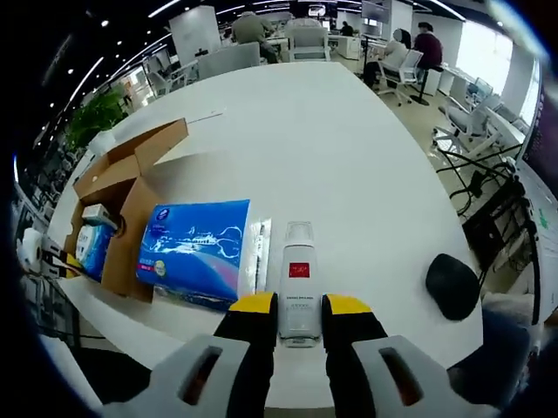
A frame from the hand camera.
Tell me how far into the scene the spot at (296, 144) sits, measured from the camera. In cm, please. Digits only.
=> 31.5
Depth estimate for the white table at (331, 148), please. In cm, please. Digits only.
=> 30.2
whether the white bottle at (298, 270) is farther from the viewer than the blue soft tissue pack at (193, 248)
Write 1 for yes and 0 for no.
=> 0
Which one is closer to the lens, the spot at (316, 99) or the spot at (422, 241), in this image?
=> spot at (422, 241)
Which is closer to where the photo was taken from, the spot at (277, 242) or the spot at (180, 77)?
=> spot at (277, 242)
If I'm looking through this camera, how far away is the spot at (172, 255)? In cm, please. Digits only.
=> 14.6
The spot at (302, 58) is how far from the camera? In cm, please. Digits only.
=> 168.3
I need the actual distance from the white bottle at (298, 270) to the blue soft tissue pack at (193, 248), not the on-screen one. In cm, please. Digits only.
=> 10.2
